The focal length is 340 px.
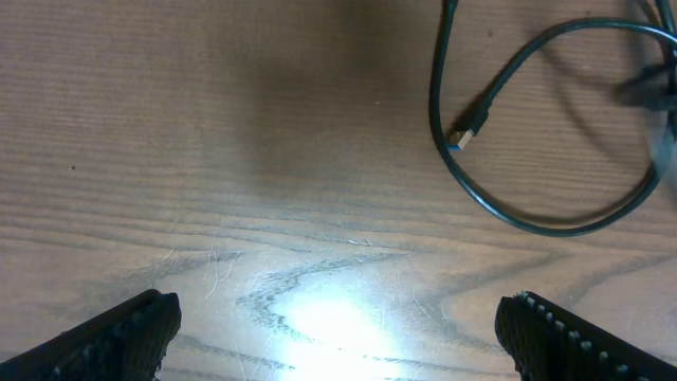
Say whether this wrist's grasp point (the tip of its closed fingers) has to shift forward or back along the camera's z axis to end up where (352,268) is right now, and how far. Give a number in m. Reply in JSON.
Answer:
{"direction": "forward", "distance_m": 0.137}

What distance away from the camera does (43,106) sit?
21.4 cm

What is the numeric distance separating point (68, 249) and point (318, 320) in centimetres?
17.0

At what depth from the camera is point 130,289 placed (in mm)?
224

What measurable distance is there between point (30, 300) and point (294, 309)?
0.561ft

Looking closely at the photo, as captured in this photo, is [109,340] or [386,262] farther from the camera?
[386,262]

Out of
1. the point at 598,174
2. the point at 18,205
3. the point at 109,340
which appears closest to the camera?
the point at 109,340

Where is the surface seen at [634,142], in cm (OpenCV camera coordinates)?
(20.6, -3.4, 23.9)

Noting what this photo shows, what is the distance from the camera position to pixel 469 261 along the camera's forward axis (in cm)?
23.7

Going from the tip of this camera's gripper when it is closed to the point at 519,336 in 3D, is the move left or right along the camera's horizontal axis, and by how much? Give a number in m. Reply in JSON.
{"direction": "right", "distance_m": 0.046}

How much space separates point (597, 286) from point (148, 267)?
1.021ft

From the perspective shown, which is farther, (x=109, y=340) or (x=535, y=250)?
(x=535, y=250)

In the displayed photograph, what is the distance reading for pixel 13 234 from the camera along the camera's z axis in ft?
0.713

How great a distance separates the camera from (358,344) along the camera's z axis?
9.30 inches

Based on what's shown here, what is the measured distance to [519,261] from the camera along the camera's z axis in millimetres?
239

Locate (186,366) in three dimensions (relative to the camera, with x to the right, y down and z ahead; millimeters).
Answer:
(-104, 119, 230)

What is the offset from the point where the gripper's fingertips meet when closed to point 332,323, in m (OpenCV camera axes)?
(-0.005, 0.057, 0.139)

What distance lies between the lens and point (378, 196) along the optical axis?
0.755 feet

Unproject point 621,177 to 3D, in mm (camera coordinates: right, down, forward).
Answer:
(198, -9, 240)

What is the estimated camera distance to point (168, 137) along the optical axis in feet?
0.720

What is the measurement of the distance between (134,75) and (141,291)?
0.458ft

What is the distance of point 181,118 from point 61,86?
76 mm

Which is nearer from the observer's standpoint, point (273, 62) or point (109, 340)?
point (109, 340)

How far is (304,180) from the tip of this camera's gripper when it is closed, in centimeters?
13.9

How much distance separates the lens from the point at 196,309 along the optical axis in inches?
8.96

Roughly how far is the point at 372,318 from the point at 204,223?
0.130m

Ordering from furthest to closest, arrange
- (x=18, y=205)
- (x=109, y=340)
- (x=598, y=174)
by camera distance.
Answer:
(x=598, y=174) > (x=18, y=205) > (x=109, y=340)
